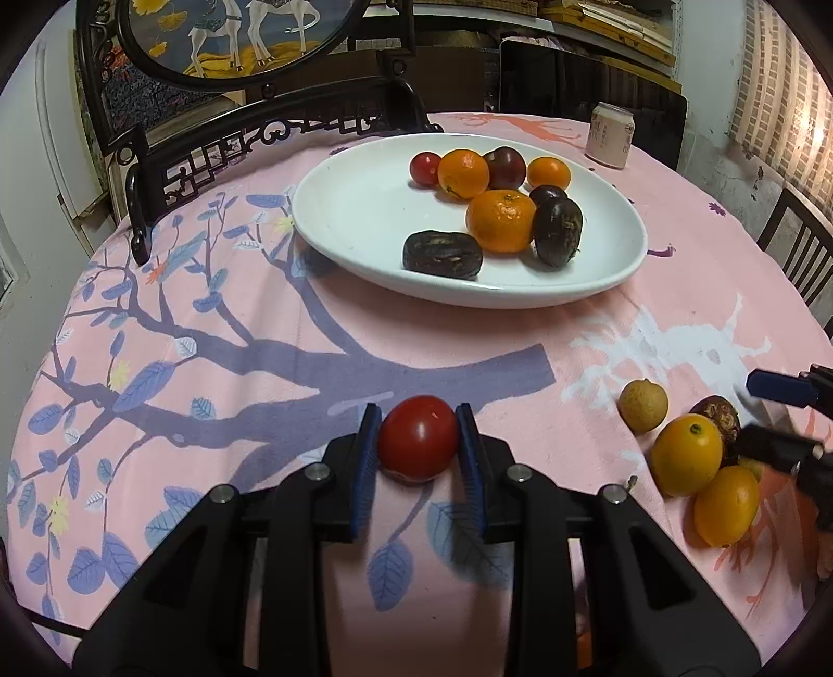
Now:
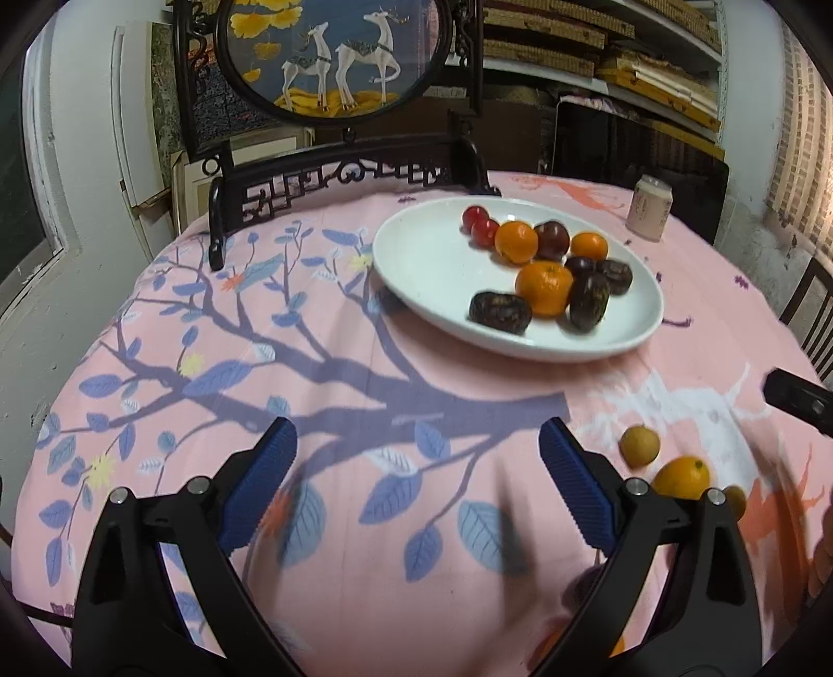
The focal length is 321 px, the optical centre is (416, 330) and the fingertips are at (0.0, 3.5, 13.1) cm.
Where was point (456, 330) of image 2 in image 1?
[396, 283]
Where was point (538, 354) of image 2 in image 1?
[503, 300]
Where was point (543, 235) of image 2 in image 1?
[494, 163]
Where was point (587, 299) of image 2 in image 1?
[555, 229]
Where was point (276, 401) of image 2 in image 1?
[200, 404]
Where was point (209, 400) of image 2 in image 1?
[136, 415]
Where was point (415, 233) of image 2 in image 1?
[343, 180]
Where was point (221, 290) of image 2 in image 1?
[145, 284]
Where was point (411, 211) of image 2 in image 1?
[339, 157]
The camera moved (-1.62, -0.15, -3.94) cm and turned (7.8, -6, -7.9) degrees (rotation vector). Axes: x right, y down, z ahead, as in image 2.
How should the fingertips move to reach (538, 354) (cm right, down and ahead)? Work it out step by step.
Same point in image 1: (503, 300)
Lens distortion: small
Without the rotation = (503, 300) rotated by (-7.8, 6, 7.9) degrees = (541, 358)
Parallax in y = 358 - 354 = 4 px, too small to triangulate
Depth by eye ~ 16.7 cm
Right of the camera ~ 6.7 cm
Down from the camera ~ 1.3 cm
From the fingertips = (right, down, depth) - fingertips = (6.7, 1.3, 16.7) - (0.0, 3.5, 13.1) = (6.7, -2.2, 3.6) cm
Between the fingers? no
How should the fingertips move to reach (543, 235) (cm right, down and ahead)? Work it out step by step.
Same point in image 1: (494, 163)
Lens distortion: too large to triangulate
Depth by eye ~ 27.2 cm
Right of the camera ~ 11.7 cm
Down from the camera ~ -8.9 cm
From the fingertips = (right, down, depth) - fingertips = (11.7, -8.9, 27.2) - (0.0, 3.5, 13.1) = (11.7, -12.4, 14.1) cm
Between the fingers? no
